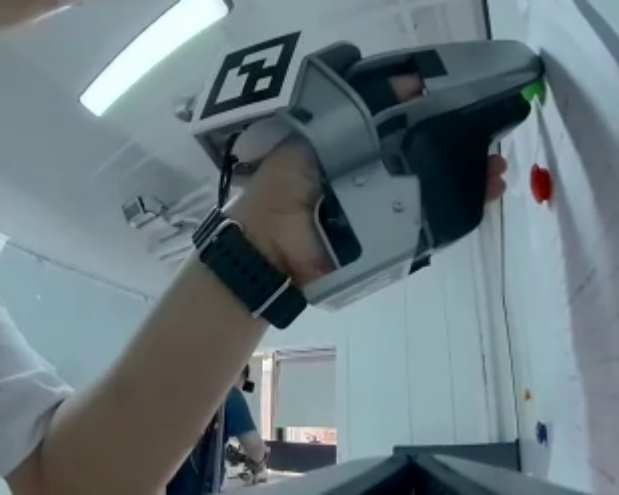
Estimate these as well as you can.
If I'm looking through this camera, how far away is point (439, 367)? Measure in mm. It's roughly 1758 millimeters from the lens.
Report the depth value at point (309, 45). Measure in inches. Somewhere near 6.1 inches.
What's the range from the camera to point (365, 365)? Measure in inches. 81.0 inches.
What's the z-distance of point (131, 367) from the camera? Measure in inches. Roughly 6.0 inches.
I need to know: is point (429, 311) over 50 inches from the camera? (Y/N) Y
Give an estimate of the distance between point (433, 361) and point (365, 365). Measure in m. I'd say 0.510 meters.
